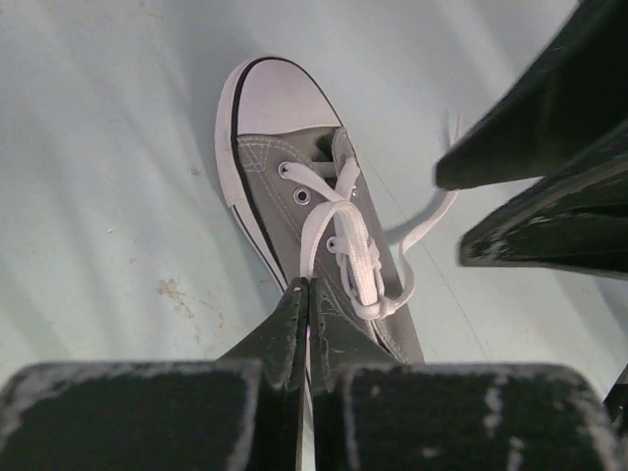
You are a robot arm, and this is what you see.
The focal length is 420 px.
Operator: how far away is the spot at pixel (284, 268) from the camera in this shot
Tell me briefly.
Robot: Approximately 8.9 inches.
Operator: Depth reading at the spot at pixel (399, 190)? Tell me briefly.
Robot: It's roughly 12.6 inches from the lens.
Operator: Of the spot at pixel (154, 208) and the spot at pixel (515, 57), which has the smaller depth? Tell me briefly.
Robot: It looks like the spot at pixel (154, 208) is nearer.
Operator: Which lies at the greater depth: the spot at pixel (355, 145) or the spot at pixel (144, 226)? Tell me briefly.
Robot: The spot at pixel (355, 145) is the farther one.
